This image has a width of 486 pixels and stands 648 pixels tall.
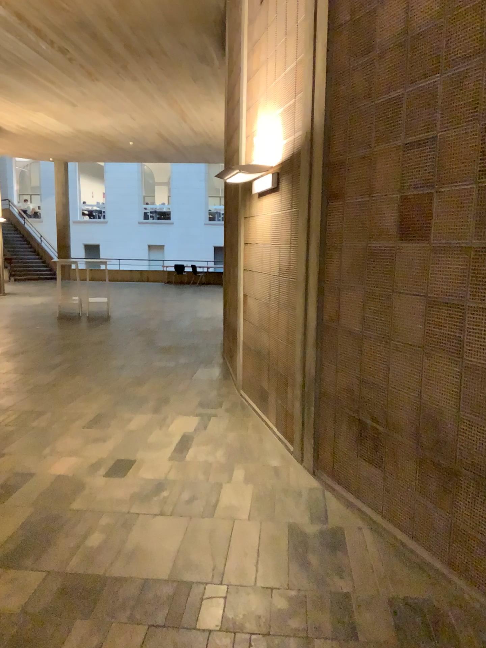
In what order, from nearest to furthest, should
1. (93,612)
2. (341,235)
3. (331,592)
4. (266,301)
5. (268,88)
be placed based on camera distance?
1. (93,612)
2. (331,592)
3. (341,235)
4. (268,88)
5. (266,301)

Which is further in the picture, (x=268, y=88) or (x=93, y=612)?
(x=268, y=88)

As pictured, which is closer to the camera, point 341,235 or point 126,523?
point 126,523

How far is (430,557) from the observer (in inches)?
102

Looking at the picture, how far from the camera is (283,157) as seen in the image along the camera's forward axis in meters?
3.98

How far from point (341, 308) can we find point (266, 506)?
1274 millimetres

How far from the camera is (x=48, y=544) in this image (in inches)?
109

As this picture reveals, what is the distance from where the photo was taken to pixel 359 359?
3.13 meters

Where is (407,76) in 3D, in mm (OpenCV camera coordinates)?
(803, -1209, 2656)

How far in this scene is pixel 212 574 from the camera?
256 cm

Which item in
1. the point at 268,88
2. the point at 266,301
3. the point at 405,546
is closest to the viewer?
the point at 405,546

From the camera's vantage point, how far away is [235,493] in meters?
3.40

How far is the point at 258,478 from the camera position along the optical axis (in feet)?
11.9

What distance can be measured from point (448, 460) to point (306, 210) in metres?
1.93

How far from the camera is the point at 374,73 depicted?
9.52ft

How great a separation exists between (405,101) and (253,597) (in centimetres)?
245

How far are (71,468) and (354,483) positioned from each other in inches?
74.9

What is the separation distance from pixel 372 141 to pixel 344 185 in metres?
0.34

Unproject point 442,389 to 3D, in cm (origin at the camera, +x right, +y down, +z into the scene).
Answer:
(92, 31, 251)

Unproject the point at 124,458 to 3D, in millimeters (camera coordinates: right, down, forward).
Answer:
(-860, 976, 3877)

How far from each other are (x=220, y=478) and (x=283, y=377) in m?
0.97

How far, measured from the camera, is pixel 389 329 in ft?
9.39

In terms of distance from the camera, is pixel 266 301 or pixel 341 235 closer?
pixel 341 235
